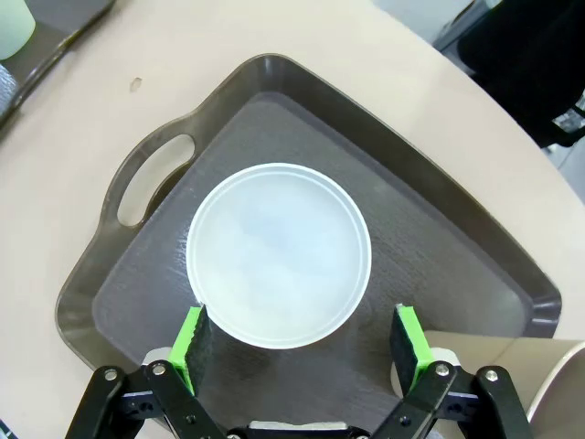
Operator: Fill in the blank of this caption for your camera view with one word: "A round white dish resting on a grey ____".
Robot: tray
Operator: How much distance separates the camera from the white-grey bowl at 279,265 in m? Answer in JSON.
Robot: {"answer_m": 0.229}
Operator: What's the minimum gripper opening that fits around the white-grey bowl at 279,265 in m? Answer in JSON.
Robot: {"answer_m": 0.112}
Operator: From where the camera stands, is the object at 430,265 or the tan-brown cup at 539,384 closer? Answer in JSON.
Robot: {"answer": "tan-brown cup"}
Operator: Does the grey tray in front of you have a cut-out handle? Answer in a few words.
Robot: Yes, it does.
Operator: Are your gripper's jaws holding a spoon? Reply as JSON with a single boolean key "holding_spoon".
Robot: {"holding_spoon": false}
